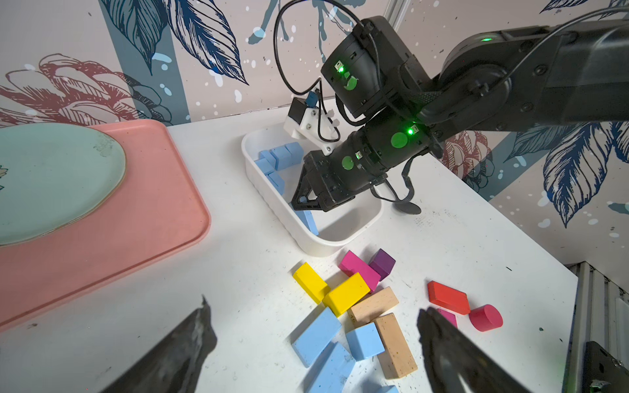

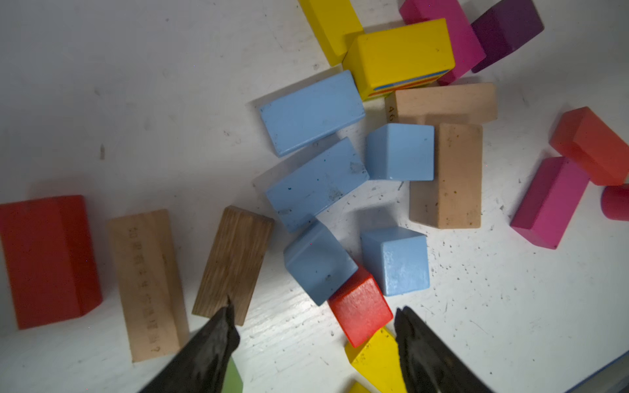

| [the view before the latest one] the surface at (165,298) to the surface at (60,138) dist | 0.29 metres |
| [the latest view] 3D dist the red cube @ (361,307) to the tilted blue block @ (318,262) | 0.03 metres |
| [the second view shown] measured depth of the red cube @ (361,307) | 0.12 metres |
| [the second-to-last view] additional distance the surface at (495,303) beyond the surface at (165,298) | 0.12 metres |
